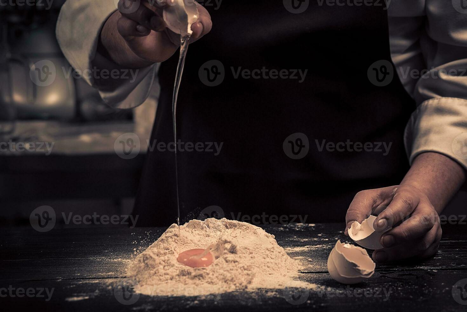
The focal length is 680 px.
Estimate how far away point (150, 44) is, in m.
0.766
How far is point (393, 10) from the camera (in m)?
0.915
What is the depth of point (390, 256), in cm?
71.0
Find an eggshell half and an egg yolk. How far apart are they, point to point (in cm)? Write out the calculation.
Eggshell half: at (349, 264), depth ≈ 64.6 cm
Egg yolk: at (195, 258), depth ≈ 68.7 cm
Offset across the image ≈ 15.0 cm
Depth offset = 68.7 - 64.6 = 4.1 cm
Total distance = √(offset across the image² + depth offset²) = √(15.0² + 4.1²) = 15.6 cm
